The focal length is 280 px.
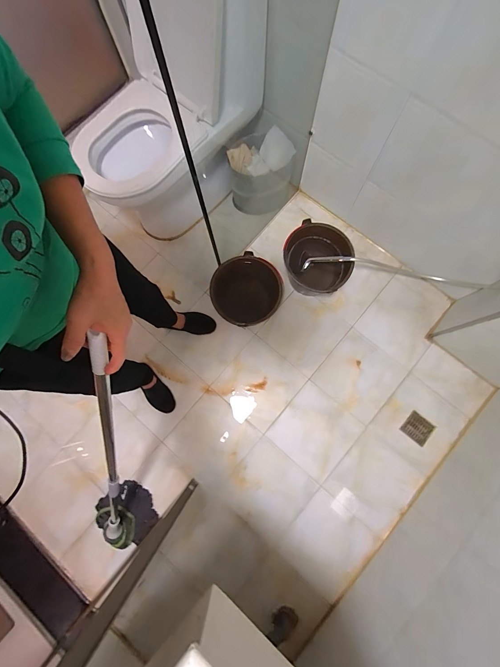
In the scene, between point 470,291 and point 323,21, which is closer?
point 323,21

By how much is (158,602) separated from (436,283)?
1.690 metres

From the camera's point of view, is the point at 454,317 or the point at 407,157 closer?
the point at 407,157

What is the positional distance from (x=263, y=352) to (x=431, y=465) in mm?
809

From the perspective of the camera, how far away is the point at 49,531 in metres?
1.056

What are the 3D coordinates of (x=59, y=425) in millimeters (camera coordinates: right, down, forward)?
(-787, 384, 1131)

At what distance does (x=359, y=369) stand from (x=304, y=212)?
792 mm

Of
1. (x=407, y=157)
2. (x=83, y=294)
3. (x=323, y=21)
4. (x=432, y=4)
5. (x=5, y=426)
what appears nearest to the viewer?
(x=83, y=294)

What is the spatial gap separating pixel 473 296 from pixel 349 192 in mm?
640

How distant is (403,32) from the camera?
28.53 inches

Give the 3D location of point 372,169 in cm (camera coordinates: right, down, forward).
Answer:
(44.2, -58.9, 102.7)

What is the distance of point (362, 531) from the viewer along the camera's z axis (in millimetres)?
1039

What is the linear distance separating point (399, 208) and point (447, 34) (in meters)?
0.484

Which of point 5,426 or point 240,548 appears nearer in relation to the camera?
point 240,548

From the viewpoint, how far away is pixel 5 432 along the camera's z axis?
48.33 inches

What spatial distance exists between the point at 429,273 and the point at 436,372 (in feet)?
1.358

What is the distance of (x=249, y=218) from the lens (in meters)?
1.329

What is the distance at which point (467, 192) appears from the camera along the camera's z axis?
2.846ft

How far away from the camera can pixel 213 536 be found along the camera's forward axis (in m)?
1.018

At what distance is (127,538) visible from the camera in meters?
1.036

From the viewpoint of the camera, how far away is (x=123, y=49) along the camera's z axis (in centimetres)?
117.7

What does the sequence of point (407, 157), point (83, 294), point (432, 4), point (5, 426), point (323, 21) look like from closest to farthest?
point (83, 294), point (432, 4), point (323, 21), point (407, 157), point (5, 426)

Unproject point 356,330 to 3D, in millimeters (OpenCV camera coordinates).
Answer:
(458, -9, 1206)
